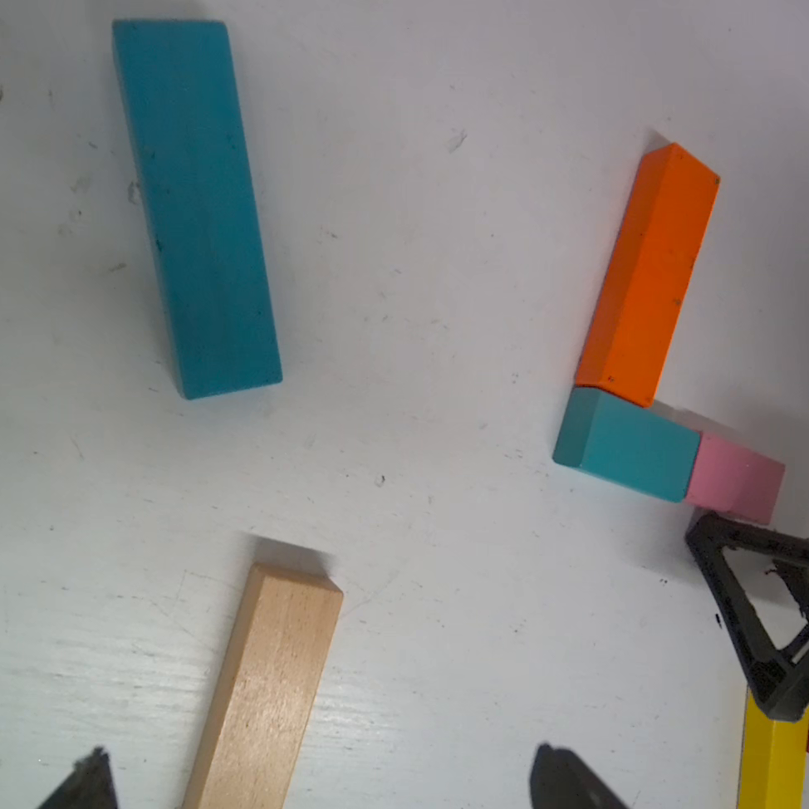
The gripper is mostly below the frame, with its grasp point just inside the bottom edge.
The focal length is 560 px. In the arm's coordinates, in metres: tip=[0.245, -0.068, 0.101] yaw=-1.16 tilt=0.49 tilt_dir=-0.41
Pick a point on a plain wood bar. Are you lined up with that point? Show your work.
Plain wood bar: pixel (261, 713)
Where the gripper would land: (233, 594)
Offset right in the picture ~ 0.006 m
Offset up in the picture ~ -0.034 m
Picture right, in the arm's axes = (cos(yaw), sin(yaw)) = (cos(-1.16), sin(-1.16)) = (0.399, -0.917)
Picture up, in the arm's axes = (-sin(yaw), cos(yaw)) = (0.917, 0.399)
Move = offset right * picture right + offset up * picture up = 0.006 * (0.399, -0.917) + (-0.034) * (0.917, 0.399) = (-0.029, -0.019) m
Target = tip + move = (0.245, -0.068) + (-0.029, -0.019) = (0.216, -0.087) m
Length of the move = sqrt((-0.029)**2 + (-0.019)**2) = 0.035 m
Lined up (within 0.02 m)? 0.035 >= 0.02, so no
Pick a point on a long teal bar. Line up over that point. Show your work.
Long teal bar: pixel (196, 209)
Where the gripper would land: (233, 594)
Offset right in the picture ~ -0.009 m
Offset up in the picture ~ 0.105 m
Picture right, in the arm's axes = (cos(yaw), sin(yaw)) = (cos(-1.16), sin(-1.16)) = (0.399, -0.917)
Picture up, in the arm's axes = (-sin(yaw), cos(yaw)) = (0.917, 0.399)
Move = offset right * picture right + offset up * picture up = -0.009 * (0.399, -0.917) + 0.105 * (0.917, 0.399) = (0.093, 0.050) m
Target = tip + move = (0.245, -0.068) + (0.093, 0.050) = (0.338, -0.018) m
Length of the move = sqrt(0.093**2 + 0.050**2) = 0.106 m
Already lined up (within 0.02 m)? 0.106 >= 0.02, so no
